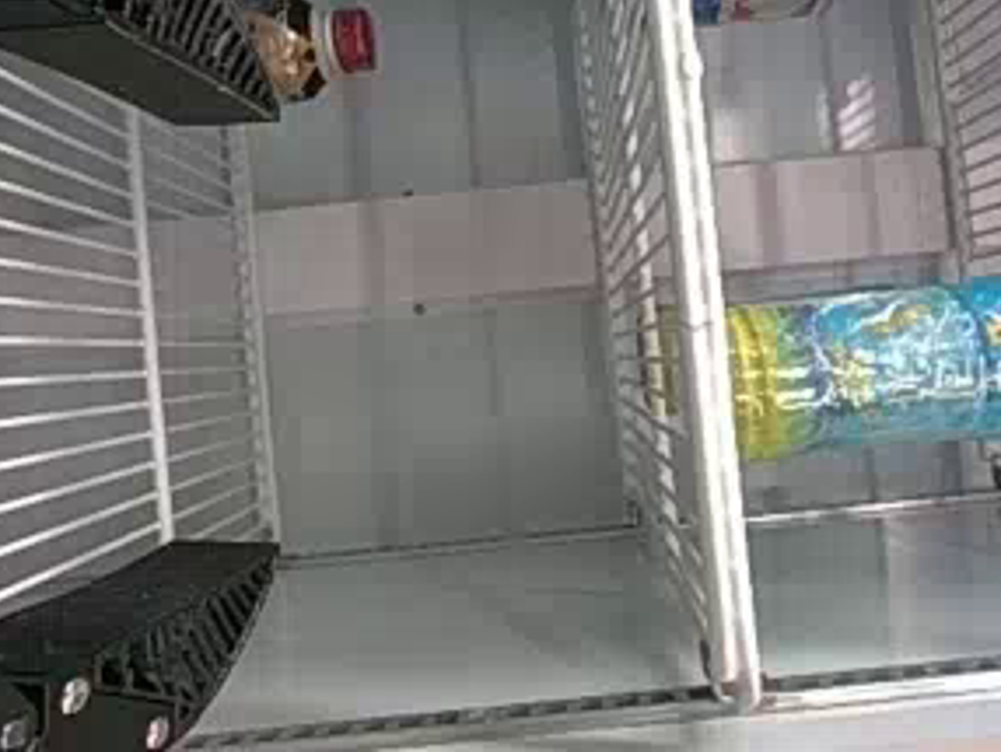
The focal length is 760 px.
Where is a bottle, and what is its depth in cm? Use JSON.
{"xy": [978, 358], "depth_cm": 29.1}
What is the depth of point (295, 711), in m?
0.323
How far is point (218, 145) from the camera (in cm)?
60.4
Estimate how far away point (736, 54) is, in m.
0.623
